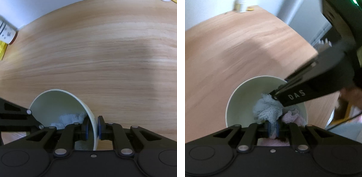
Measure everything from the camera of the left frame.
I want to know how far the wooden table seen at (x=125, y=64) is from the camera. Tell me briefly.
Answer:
The camera is 0.179 m from the wooden table seen at (x=125, y=64).
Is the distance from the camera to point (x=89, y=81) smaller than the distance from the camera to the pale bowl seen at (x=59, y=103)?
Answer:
No
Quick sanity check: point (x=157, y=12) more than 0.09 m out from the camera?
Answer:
Yes
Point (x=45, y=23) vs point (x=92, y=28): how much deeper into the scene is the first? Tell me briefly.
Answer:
Estimated 0.082 m.
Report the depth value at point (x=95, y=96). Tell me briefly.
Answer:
I'd estimate 0.190 m.
